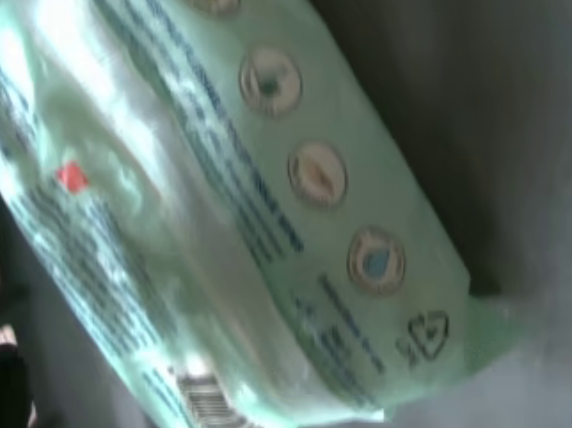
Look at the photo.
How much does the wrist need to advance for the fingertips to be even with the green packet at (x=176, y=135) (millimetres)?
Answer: 24 millimetres.
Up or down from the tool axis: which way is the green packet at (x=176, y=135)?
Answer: Up.
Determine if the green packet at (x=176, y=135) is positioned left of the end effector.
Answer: Yep.
